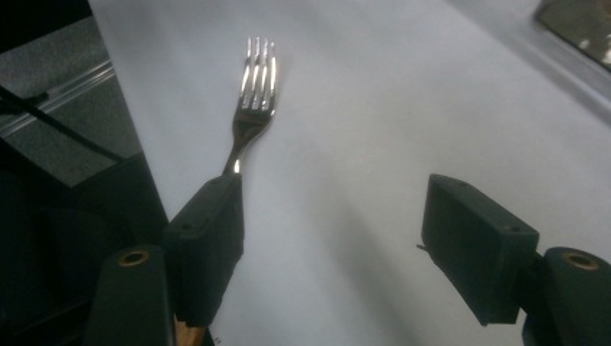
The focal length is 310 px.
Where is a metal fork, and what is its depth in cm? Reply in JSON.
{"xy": [255, 110], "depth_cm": 18.6}
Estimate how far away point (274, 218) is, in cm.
16.1
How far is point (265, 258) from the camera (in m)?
0.15
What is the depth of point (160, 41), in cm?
22.2
